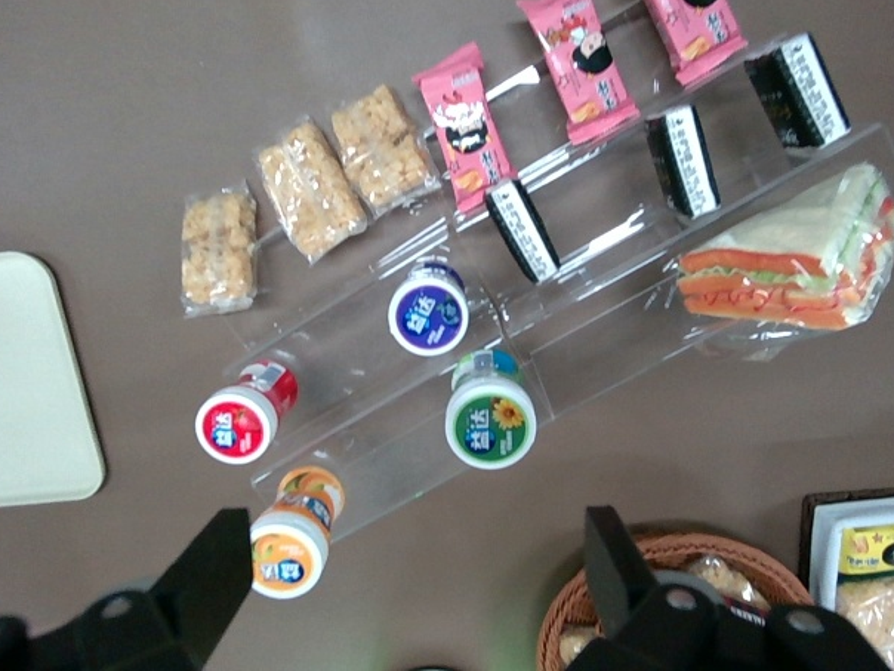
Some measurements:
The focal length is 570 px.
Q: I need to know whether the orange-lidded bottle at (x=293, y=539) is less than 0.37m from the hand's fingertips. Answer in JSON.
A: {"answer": true}
